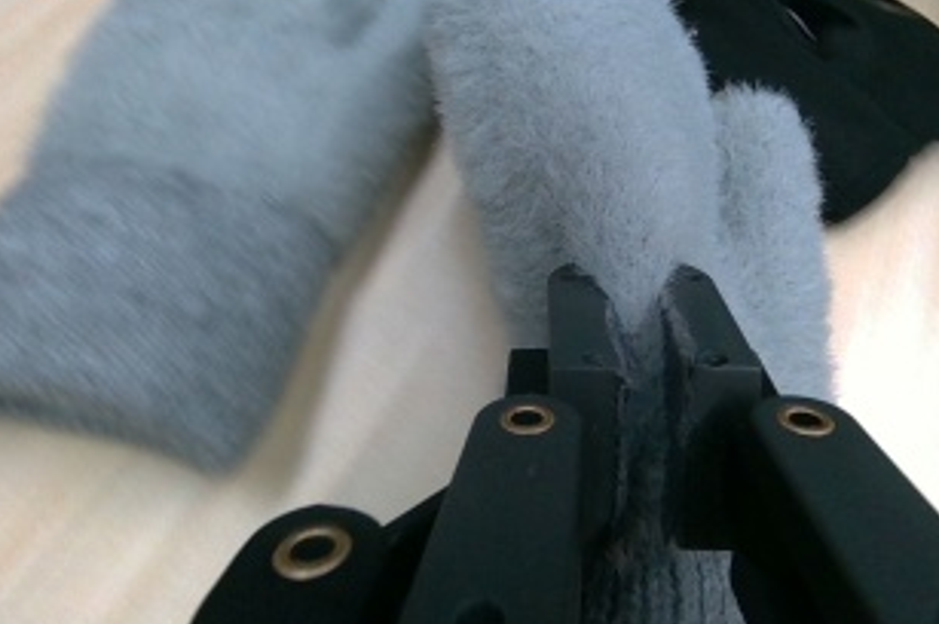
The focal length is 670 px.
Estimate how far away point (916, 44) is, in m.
0.231
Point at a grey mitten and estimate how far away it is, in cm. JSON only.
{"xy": [117, 304], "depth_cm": 14.1}
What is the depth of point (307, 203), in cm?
17.0
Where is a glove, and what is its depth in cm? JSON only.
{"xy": [802, 32], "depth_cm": 23.4}
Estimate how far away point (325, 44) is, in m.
0.195
